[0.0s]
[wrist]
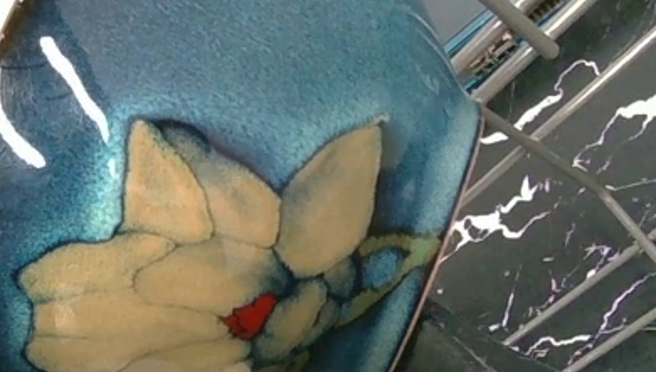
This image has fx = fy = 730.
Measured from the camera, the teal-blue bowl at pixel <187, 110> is 9.0 cm away.
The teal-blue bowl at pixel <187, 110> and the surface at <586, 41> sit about 34.6 cm from each other.
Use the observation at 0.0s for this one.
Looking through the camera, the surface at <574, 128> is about 38.7 cm away.
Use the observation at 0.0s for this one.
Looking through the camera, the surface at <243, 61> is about 9.3 cm away.
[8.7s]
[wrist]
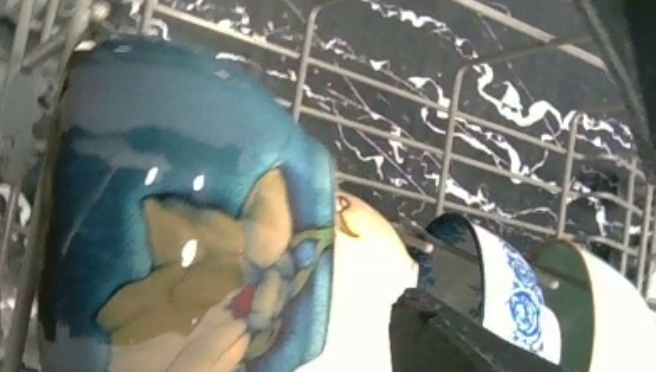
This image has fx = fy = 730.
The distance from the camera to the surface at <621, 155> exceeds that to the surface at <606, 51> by 43.1 cm.
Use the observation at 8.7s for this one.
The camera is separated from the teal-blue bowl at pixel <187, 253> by 15.6 cm.
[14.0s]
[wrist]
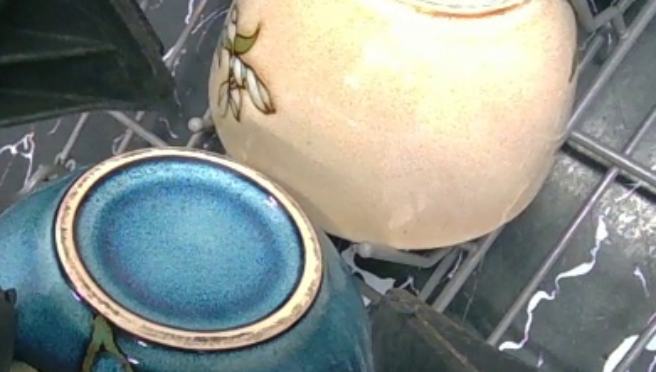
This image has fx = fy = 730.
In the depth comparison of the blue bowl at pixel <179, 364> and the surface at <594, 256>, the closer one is the blue bowl at pixel <179, 364>.
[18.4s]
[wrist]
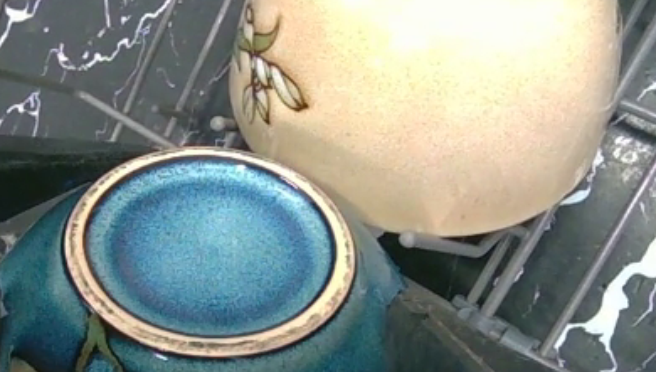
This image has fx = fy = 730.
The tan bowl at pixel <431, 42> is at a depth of 17.7 cm.
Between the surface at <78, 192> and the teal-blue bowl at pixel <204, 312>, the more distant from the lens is the surface at <78, 192>.
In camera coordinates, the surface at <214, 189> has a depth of 16.2 cm.
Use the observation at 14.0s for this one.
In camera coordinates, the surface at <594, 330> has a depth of 29.8 cm.
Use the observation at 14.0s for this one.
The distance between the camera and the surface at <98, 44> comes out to 20.8 cm.
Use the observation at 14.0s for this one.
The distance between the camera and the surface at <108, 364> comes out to 13.7 cm.
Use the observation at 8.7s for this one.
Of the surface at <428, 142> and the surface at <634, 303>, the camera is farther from the surface at <428, 142>.
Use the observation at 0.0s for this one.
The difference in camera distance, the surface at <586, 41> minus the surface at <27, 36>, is 30.7 cm.
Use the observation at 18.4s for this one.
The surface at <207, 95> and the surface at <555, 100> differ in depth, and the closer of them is the surface at <555, 100>.
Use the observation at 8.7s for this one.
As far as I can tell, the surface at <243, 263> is 16.4 cm from the camera.
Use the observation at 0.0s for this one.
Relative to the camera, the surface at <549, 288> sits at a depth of 37.0 cm.
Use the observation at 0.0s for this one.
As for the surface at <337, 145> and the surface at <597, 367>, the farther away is the surface at <597, 367>.
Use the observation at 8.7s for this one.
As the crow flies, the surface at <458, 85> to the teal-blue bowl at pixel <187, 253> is 31.9 cm.
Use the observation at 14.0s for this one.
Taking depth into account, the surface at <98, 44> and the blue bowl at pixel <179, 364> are 11.0 cm apart.
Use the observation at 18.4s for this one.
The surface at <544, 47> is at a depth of 18.1 cm.
